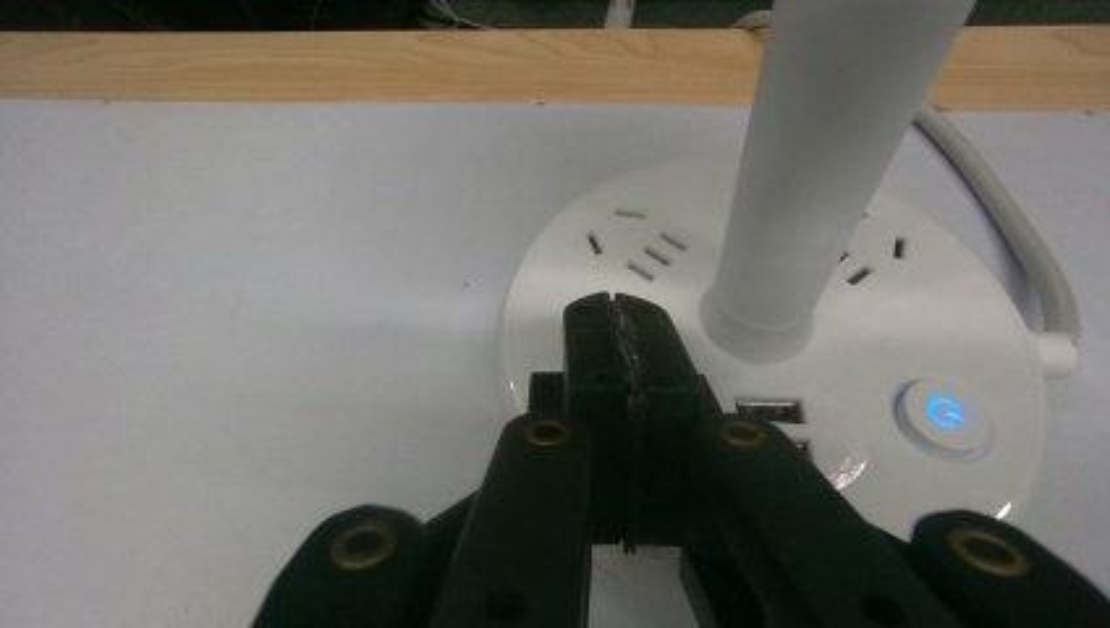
> How much jaw opening does the small button at (941, 414) require?
2 cm
